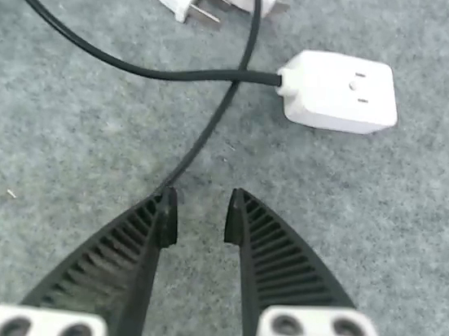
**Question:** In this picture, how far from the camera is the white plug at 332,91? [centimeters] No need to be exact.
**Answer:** Around 16 cm.

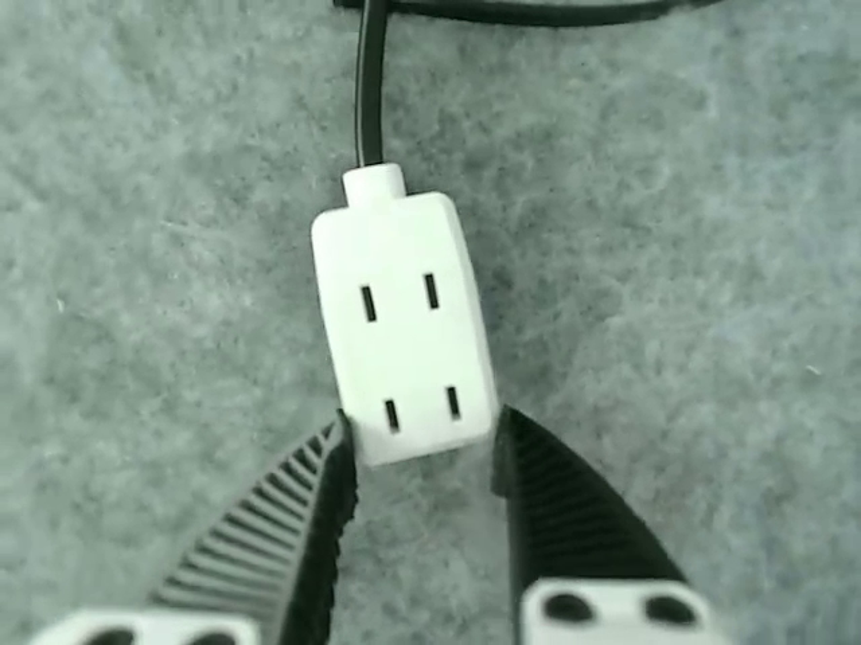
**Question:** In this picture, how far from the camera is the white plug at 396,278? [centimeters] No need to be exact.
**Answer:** Around 11 cm.

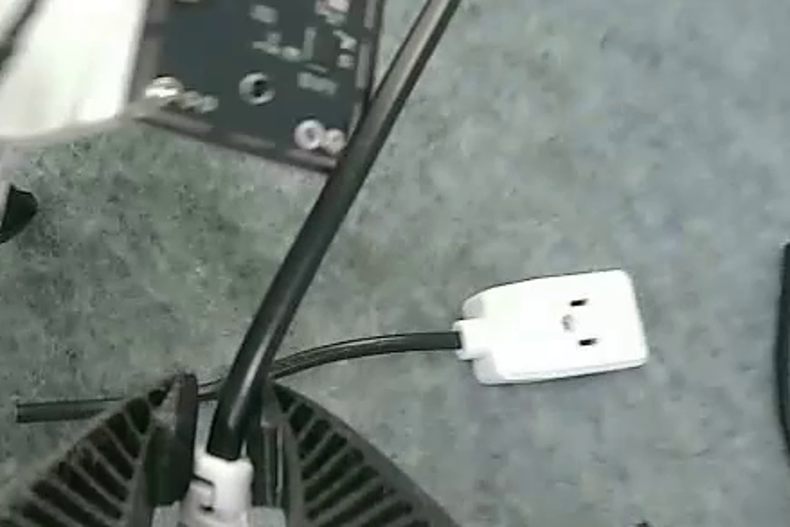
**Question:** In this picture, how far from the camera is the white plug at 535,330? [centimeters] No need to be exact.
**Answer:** Around 24 cm.

